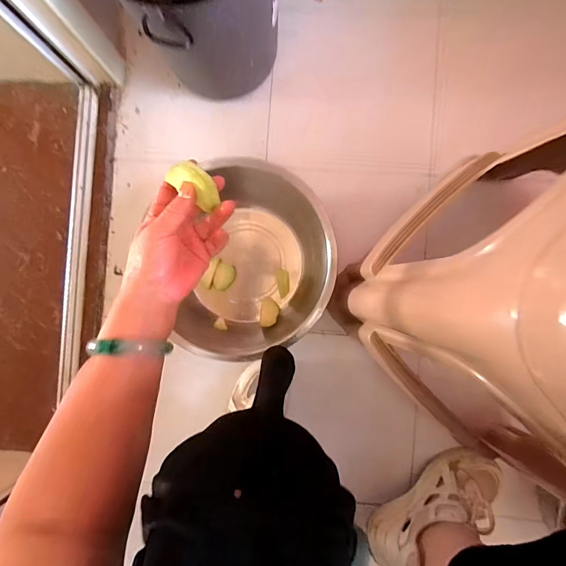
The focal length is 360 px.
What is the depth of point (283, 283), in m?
0.63
